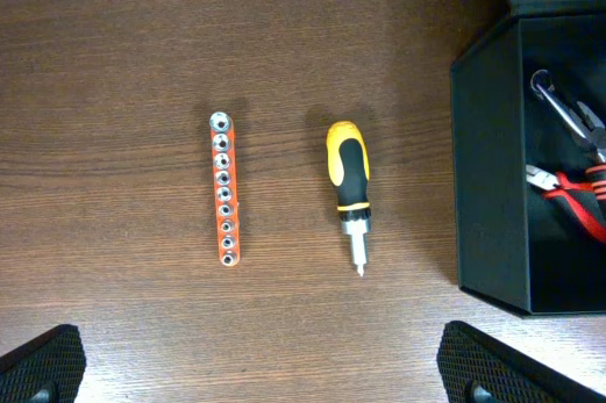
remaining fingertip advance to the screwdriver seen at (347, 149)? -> 19.6 centimeters more.
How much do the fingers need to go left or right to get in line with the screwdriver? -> Maybe 6.1 centimeters right.
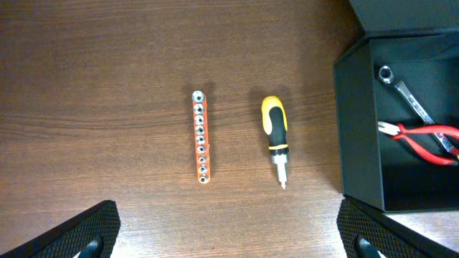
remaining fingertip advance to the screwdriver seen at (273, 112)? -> 19.6 centimeters more.
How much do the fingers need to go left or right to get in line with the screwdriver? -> Maybe 5.4 centimeters right.
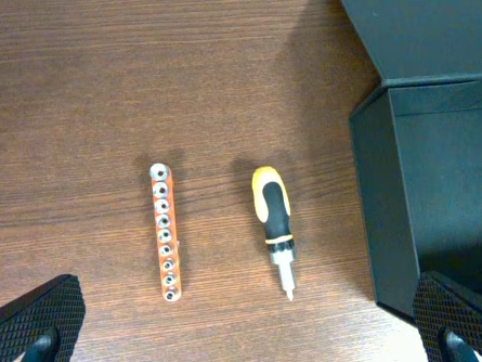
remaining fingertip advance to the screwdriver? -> 18.6 centimeters more.
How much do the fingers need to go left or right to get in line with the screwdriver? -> Maybe 2.0 centimeters right.
